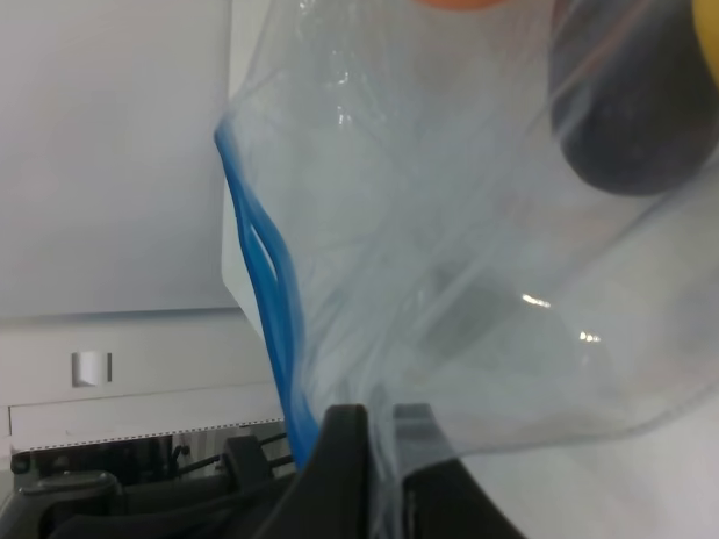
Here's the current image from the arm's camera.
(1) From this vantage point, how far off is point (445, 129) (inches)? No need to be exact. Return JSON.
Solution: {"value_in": 16}
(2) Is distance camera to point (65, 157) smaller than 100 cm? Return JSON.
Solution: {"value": true}
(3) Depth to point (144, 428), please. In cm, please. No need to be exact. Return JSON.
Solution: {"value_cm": 159}
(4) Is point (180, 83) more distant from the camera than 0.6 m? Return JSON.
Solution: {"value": true}
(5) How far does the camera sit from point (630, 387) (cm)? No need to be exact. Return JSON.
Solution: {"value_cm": 29}
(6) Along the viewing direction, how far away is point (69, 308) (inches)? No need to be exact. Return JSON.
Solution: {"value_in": 36}
